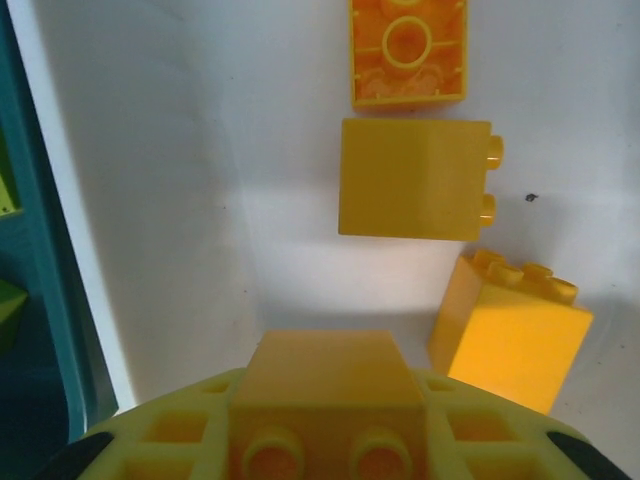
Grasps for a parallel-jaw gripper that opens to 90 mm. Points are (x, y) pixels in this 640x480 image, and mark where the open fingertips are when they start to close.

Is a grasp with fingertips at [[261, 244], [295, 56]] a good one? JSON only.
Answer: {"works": false, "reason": "misses"}

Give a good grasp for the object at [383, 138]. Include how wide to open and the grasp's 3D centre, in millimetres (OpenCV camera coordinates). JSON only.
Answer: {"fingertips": [[393, 267], [430, 72]], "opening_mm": 63, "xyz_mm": [29, -22, 127]}

